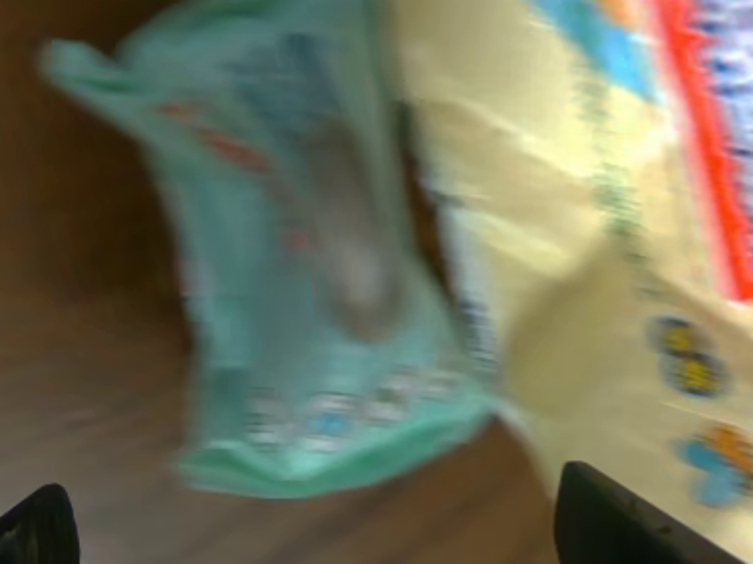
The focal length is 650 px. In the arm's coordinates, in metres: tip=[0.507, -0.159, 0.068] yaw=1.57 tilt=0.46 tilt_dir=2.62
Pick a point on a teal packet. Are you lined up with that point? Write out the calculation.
Teal packet: pixel (338, 386)
Going straight down, the gripper lands at: (248, 447)
Gap right in the picture ~ 0.019 m
Gap up in the picture ~ 0.014 m
Picture right, in the arm's axes = (cos(yaw), sin(yaw)) = (cos(1.57), sin(1.57)) = (0.001, 1.000)
Picture up, in the arm's axes = (-sin(yaw), cos(yaw)) = (-1.000, 0.001)
Move = gap right * picture right + gap up * picture up = 0.019 * (0.001, 1.000) + 0.014 * (-1.000, 0.001) = (-0.014, 0.019) m
Goal = tip + move = (0.507, -0.159) + (-0.014, 0.019) = (0.493, -0.140) m
Distance to move = sqrt((-0.014)**2 + 0.019**2) = 0.024 m
Lined up (within 0.02 m)? 0.024 >= 0.02, so no
